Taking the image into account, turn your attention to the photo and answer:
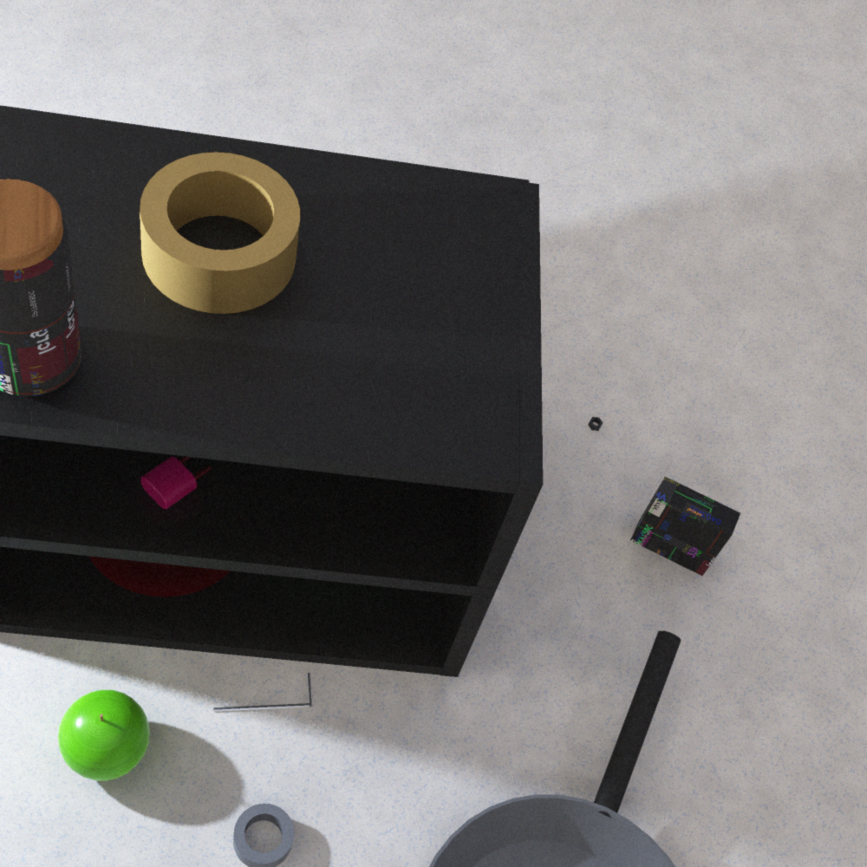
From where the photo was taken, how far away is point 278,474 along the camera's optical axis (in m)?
1.065

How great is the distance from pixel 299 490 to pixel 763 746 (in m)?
0.498

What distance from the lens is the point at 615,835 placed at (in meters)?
1.099

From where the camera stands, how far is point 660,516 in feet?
4.083

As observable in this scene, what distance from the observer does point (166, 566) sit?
1.179 m

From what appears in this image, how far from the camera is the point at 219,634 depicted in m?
1.156

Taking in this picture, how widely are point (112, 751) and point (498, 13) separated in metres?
1.104

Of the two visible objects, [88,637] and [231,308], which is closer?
[231,308]

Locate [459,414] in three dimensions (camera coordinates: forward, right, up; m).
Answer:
(0.926, 0.019, 0.013)

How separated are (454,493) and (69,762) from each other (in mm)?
380

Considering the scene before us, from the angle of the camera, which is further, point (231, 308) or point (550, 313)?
point (550, 313)

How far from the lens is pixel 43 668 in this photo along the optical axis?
3.710ft

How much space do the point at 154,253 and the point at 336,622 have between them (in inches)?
16.27

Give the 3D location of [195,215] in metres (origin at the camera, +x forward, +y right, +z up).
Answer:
(0.983, -0.180, 0.165)

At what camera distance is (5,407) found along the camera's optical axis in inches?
34.26

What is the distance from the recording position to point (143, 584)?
1156 mm

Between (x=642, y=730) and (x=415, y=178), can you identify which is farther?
(x=642, y=730)
